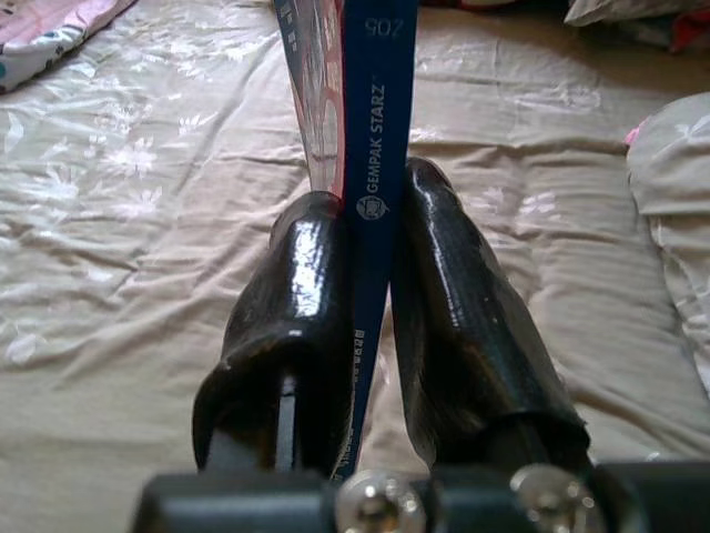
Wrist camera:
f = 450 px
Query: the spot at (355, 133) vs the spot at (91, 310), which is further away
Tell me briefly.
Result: The spot at (91, 310), I'd say.
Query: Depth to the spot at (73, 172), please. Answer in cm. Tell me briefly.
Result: Around 60.5 centimeters.
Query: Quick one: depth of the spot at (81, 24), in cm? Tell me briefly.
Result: It's about 82.5 centimeters away.
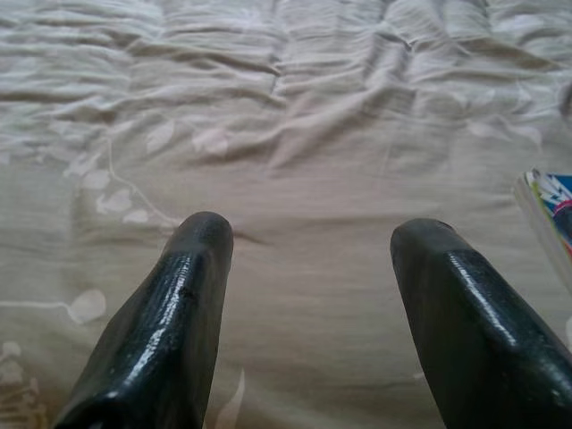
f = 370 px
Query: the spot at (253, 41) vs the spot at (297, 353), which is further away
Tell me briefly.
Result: The spot at (253, 41), I'd say.
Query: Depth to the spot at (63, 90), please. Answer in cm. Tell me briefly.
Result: Around 32.4 centimeters.
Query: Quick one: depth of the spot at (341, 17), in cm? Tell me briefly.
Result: It's about 44.8 centimeters away.
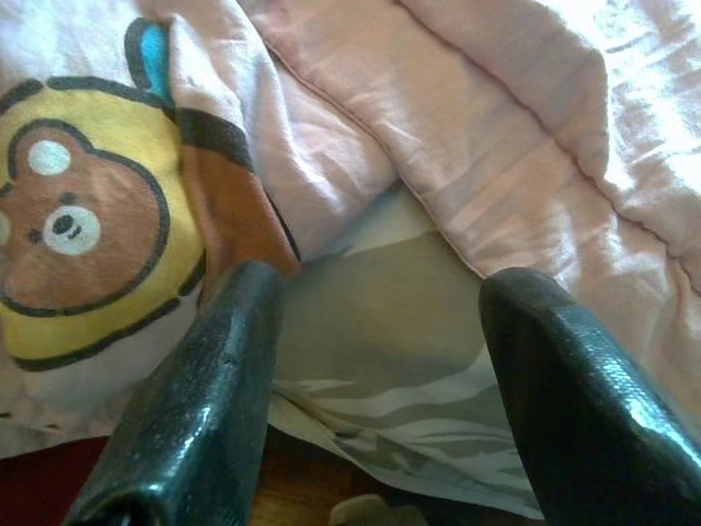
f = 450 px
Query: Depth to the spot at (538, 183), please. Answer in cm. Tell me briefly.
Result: Around 15.5 centimeters.
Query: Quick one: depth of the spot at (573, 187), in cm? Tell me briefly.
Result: It's about 15.4 centimeters away.
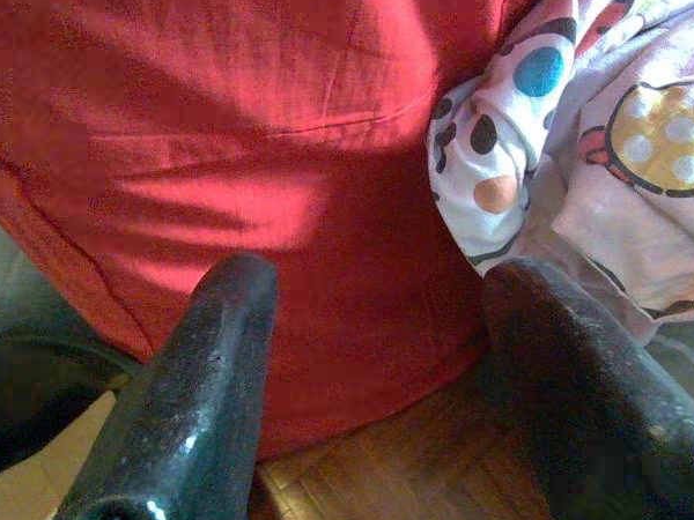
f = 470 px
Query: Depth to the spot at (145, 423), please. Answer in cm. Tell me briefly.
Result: Around 5.7 centimeters.
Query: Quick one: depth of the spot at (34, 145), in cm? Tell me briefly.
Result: It's about 15.8 centimeters away.
